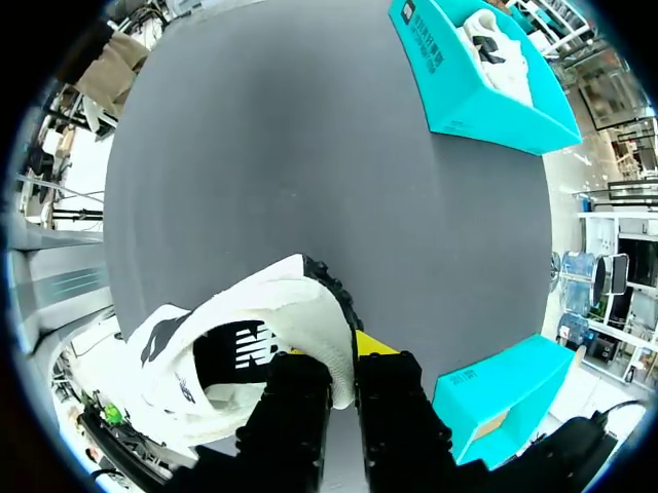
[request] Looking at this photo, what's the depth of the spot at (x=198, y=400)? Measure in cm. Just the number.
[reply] 8.0
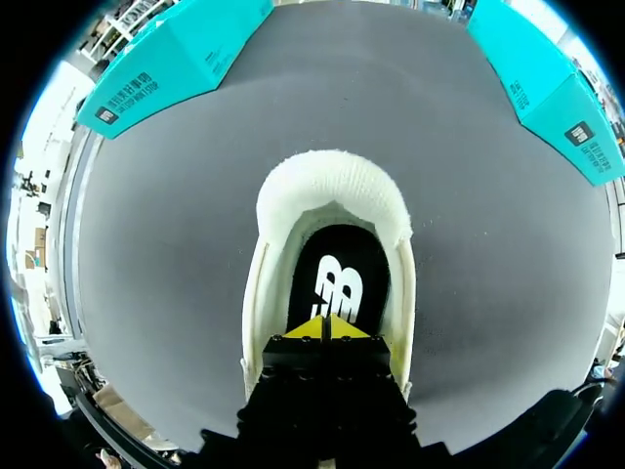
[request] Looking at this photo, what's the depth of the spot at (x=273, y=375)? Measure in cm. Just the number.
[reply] 6.5
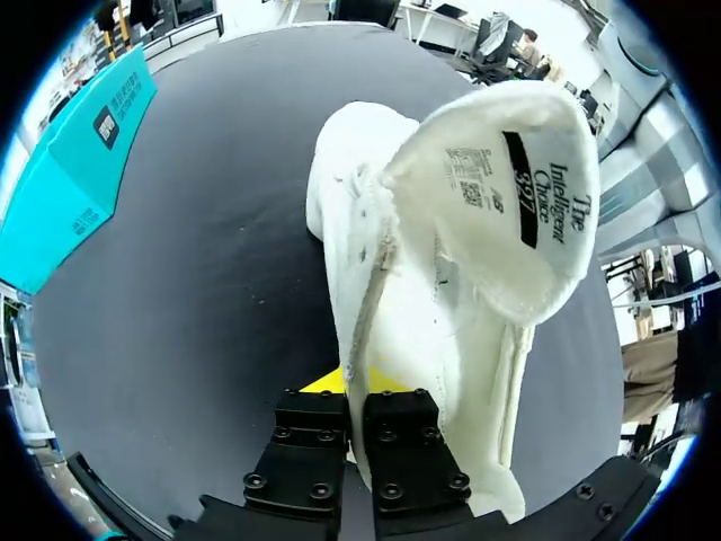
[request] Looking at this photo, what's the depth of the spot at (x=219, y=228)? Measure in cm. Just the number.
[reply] 17.5
